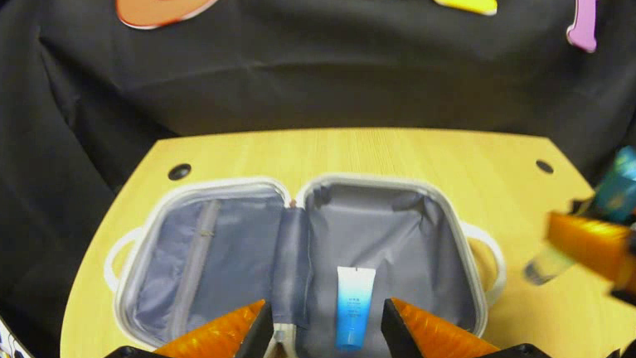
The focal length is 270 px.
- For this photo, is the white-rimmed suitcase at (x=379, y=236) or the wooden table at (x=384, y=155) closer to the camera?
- the white-rimmed suitcase
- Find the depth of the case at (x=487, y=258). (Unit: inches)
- 12.0 inches, roughly.
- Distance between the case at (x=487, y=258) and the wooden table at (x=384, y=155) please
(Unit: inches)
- My estimate is 11.5 inches.
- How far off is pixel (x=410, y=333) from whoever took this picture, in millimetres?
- 94 millimetres.
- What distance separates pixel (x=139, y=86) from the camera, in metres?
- That's 0.476 metres.
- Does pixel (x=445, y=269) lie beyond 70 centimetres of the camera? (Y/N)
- N
